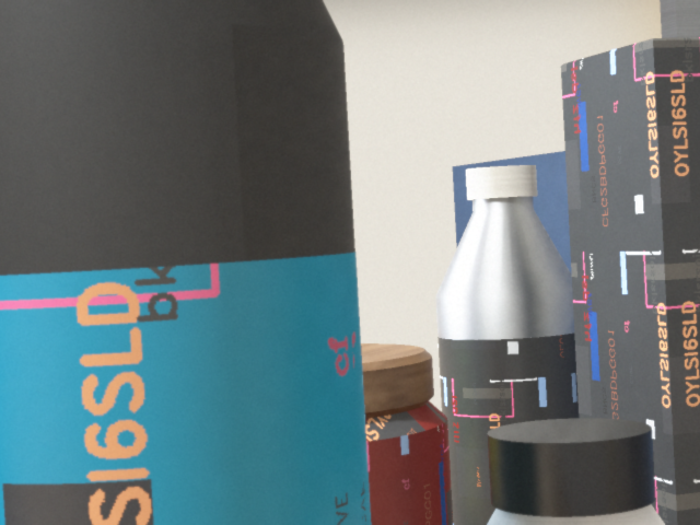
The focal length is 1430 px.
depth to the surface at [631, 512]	25.3 cm
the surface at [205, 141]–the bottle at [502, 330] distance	38.4 cm
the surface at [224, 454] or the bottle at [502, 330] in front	The surface at [224, 454]
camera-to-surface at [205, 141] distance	21.3 cm
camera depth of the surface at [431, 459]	39.0 cm
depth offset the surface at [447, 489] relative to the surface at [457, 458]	-20.0 cm
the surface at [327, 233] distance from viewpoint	23.0 cm
